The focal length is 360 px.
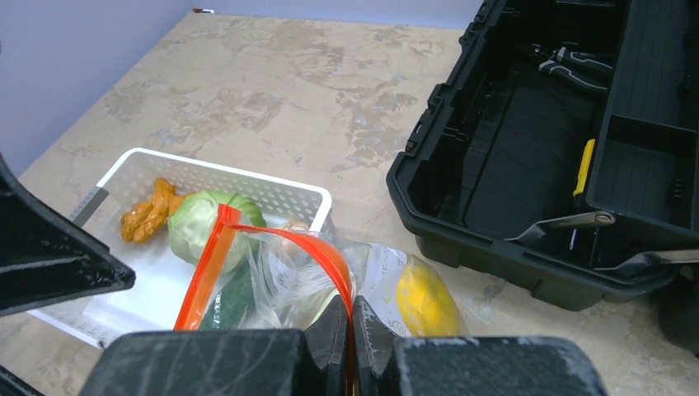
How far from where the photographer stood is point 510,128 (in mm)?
465

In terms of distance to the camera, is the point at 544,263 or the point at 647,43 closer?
the point at 544,263

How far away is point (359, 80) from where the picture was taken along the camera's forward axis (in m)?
0.577

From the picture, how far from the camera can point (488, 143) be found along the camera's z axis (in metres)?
0.459

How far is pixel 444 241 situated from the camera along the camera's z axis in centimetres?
29.8

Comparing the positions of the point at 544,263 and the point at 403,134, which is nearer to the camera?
the point at 544,263

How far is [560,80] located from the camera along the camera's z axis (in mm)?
491

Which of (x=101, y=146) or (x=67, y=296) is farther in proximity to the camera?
(x=101, y=146)

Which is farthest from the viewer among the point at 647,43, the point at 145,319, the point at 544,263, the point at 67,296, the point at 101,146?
the point at 101,146

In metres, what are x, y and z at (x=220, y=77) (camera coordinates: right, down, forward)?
(-0.249, -0.231, 0.654)

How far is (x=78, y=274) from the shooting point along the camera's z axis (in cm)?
21.4

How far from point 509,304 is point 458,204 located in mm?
122

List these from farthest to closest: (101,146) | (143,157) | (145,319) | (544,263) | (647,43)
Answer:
(101,146), (143,157), (145,319), (647,43), (544,263)

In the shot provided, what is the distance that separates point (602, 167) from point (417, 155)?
0.483 feet

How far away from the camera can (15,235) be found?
188 mm

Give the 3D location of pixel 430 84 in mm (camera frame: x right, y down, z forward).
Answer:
(114, -180, 543)

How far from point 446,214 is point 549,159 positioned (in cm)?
14.6

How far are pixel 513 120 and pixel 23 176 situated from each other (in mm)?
788

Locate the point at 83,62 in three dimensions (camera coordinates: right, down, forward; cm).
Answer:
(-51.2, -26.4, 66.5)

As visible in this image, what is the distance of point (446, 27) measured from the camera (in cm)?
61.6

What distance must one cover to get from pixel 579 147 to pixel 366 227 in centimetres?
27.7

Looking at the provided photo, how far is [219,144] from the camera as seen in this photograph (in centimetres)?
55.5

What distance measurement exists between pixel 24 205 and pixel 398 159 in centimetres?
26.6
